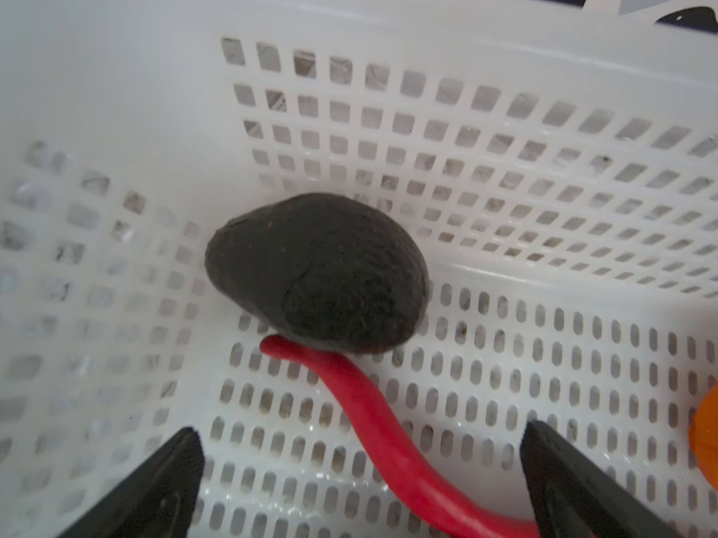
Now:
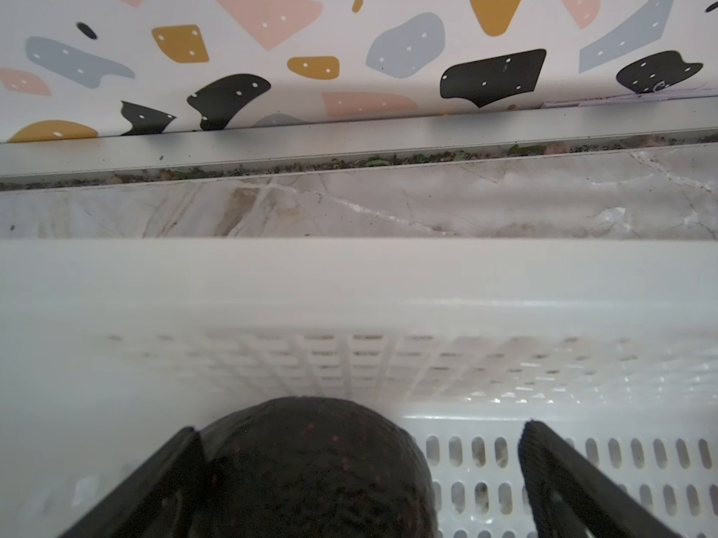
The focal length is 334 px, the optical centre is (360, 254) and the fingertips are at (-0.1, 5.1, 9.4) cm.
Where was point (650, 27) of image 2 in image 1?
out of view
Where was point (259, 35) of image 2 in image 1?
out of view
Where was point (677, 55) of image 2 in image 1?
[711, 13]
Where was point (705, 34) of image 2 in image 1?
out of view
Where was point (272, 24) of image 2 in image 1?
out of view
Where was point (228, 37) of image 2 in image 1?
out of view
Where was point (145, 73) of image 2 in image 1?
out of view
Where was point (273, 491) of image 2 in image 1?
[318, 234]
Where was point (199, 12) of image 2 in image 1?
out of view
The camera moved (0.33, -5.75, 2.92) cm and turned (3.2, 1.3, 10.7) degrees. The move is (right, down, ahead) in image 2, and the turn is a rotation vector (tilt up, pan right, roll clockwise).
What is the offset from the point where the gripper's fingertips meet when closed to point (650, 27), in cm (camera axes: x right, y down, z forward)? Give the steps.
In image 1: out of view, so can't triangulate
Estimated depth ~ 16.6 cm
Right of the camera ~ 14.4 cm
Down from the camera ~ -10.6 cm
From the fingertips = (right, down, depth) - fingertips = (14.4, -10.6, 16.6) - (-0.1, 5.1, 9.4) = (14.5, -15.7, 7.2) cm
Between the fingers? no
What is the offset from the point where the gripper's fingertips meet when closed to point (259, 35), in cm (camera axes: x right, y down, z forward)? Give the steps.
In image 1: out of view, so can't triangulate
Estimated depth ~ 15.3 cm
Right of the camera ~ -4.6 cm
Down from the camera ~ -9.4 cm
From the fingertips = (right, down, depth) - fingertips = (-4.6, -9.4, 15.3) - (-0.1, 5.1, 9.4) = (-4.5, -14.5, 5.9) cm
Between the fingers? no
